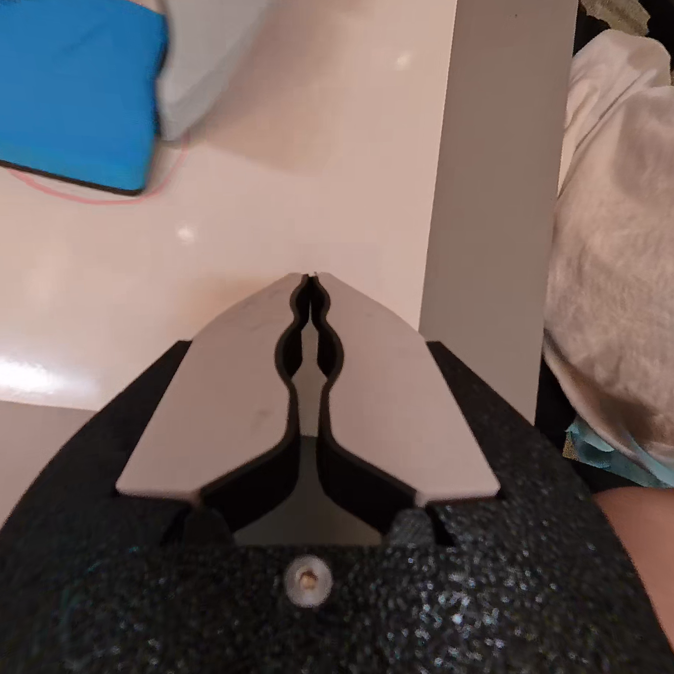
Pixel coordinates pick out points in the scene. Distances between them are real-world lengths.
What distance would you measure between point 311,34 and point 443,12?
3.03 inches

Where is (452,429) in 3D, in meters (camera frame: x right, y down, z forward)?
(0.021, 0.017, 0.076)

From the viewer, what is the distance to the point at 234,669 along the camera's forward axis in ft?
0.145

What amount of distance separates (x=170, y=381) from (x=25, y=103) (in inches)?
3.22

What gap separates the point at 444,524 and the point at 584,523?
0.068ft

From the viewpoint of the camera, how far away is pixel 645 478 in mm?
351

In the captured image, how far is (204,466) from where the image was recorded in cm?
6.7

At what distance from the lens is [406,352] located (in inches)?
3.66

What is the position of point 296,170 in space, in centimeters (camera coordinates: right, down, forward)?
(-1.6, -6.5, 14.7)

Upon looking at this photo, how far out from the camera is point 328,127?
15.4cm

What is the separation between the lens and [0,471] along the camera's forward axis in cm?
10.5

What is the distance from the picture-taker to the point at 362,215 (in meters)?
0.160

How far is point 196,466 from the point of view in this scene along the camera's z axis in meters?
0.067

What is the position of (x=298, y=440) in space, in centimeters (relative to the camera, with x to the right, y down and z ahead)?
(-0.8, 1.9, 7.4)

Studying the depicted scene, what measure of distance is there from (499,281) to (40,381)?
186 millimetres

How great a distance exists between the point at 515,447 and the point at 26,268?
133mm

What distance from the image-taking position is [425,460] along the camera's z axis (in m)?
0.070
